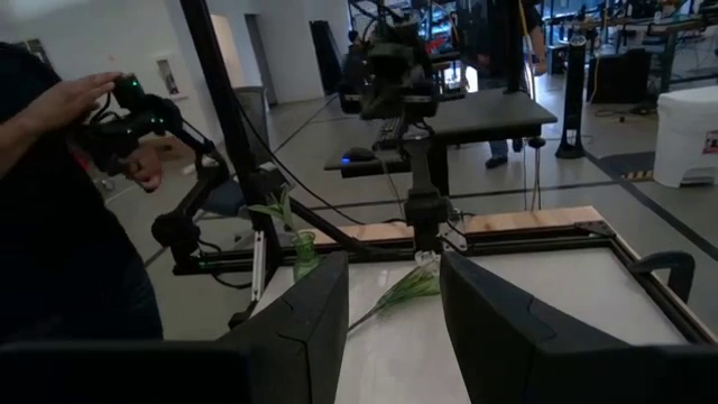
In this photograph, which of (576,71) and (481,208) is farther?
(576,71)

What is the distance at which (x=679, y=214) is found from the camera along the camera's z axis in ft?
7.461

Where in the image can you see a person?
(56, 225)

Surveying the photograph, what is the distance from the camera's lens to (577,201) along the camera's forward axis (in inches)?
104.06

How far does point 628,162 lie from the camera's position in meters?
3.060

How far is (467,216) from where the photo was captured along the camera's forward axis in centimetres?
94.3

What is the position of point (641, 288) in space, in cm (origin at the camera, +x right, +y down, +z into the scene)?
(48.3, 14.7, 62.2)

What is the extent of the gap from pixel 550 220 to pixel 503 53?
91.6cm

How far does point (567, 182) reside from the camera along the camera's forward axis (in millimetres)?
2923

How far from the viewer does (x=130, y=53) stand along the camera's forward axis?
4900 millimetres

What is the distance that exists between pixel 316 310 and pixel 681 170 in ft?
11.250

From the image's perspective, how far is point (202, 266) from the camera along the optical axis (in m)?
0.926

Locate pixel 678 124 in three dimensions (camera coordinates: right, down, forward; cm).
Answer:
(219.4, -55.6, 249.4)

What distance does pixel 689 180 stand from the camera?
259.7 cm

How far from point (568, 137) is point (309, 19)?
4.059 metres

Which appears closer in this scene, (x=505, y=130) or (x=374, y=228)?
(x=374, y=228)

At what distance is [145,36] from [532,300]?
606.0cm

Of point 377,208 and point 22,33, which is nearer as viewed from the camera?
point 377,208
